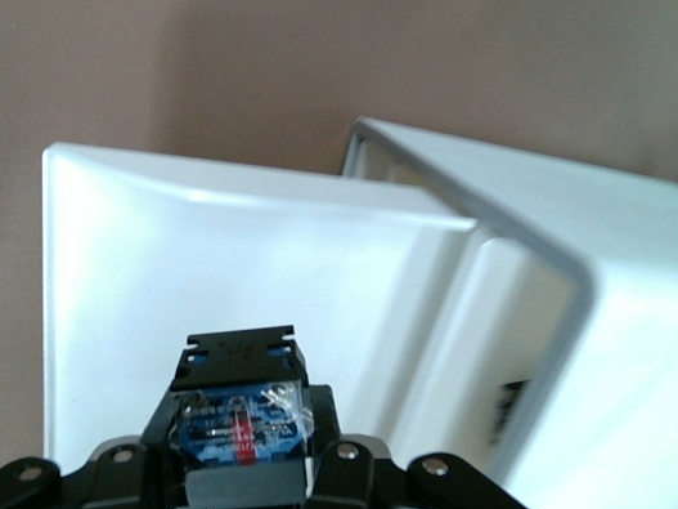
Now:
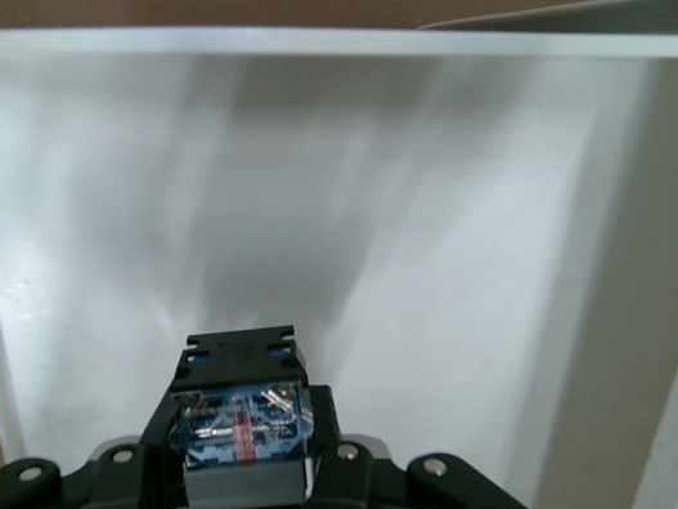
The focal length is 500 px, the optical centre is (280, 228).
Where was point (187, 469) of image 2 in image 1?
moved
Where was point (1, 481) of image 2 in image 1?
on the gripper
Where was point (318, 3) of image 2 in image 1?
[287, 91]
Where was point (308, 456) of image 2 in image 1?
moved
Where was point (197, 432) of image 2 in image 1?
moved
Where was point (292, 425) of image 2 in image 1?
moved
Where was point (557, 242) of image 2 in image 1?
[392, 292]
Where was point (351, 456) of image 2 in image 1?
on the gripper
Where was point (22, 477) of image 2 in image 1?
on the gripper
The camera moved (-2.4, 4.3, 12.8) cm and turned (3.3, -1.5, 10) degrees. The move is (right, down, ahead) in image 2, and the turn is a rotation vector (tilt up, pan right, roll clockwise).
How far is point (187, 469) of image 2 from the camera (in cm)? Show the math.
Match in image 1: it moved, so can't triangulate
Depth by eye ≈ 12.6 cm
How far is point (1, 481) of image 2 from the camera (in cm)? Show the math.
Match in image 1: it moves with the camera, so can't triangulate
Depth by eye ≈ 10.5 cm
